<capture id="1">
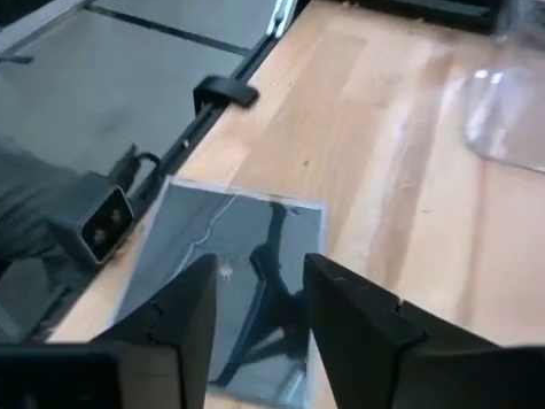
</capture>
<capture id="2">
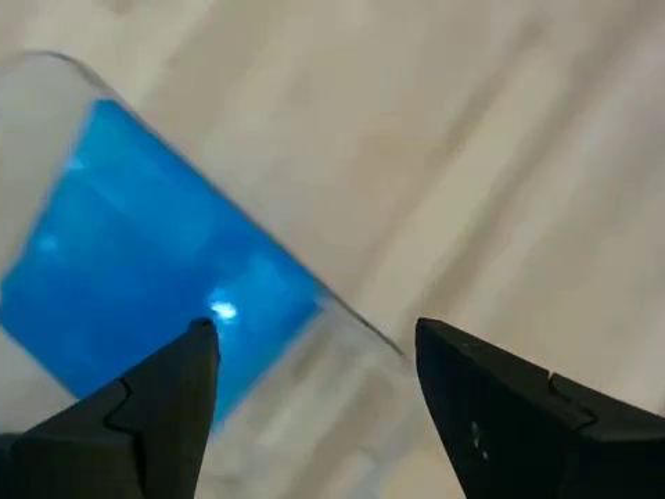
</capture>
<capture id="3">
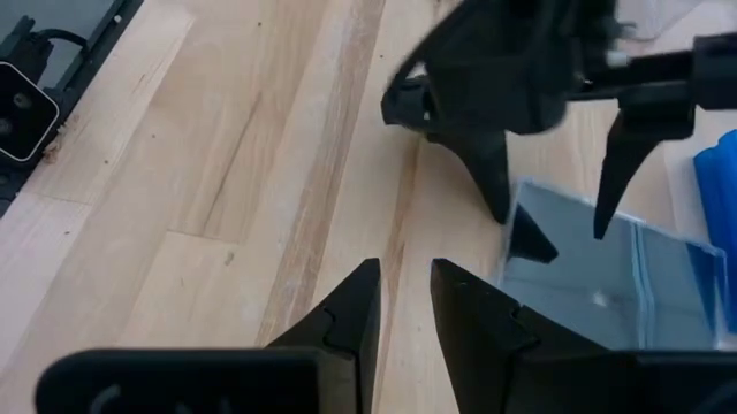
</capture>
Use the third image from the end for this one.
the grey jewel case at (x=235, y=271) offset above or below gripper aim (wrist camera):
down 8 cm
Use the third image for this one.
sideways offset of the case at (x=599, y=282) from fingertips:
right 13 cm
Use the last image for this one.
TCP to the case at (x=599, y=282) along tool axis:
10 cm
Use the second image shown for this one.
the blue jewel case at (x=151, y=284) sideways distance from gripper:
left 10 cm
